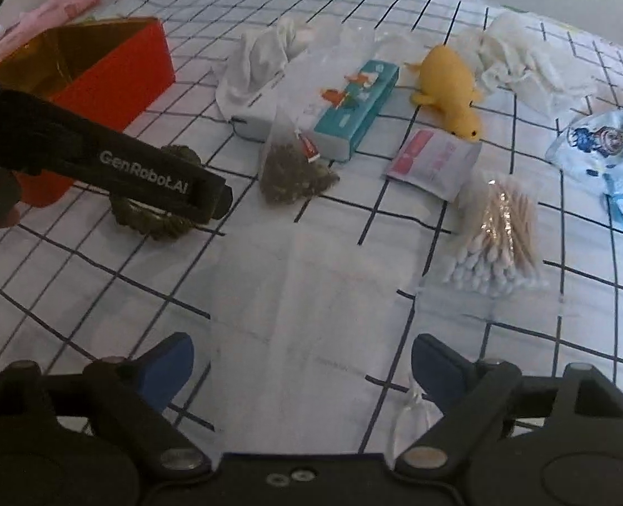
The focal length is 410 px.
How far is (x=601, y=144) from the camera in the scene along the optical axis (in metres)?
0.26

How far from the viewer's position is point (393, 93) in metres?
0.31

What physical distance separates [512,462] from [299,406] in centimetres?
12.4

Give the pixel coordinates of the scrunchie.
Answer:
[150,220]

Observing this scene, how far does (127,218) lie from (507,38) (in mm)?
327

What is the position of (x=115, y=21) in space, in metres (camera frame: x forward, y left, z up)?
(0.319, 0.188, 0.222)

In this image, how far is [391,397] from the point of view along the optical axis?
0.17 m

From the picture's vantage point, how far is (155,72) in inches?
12.40

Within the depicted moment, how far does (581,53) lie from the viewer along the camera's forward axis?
377 mm

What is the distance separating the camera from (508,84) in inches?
12.09

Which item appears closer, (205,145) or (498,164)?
(498,164)

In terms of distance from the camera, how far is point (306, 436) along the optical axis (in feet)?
0.52

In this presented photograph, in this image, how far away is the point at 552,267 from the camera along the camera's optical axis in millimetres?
203

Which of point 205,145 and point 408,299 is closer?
point 408,299

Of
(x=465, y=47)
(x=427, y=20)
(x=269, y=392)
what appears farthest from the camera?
(x=427, y=20)

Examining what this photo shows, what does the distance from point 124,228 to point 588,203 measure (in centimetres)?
30.1

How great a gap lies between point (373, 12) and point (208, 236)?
36.1cm

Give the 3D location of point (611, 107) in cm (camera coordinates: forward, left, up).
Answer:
(30.7, -29.5, 14.0)
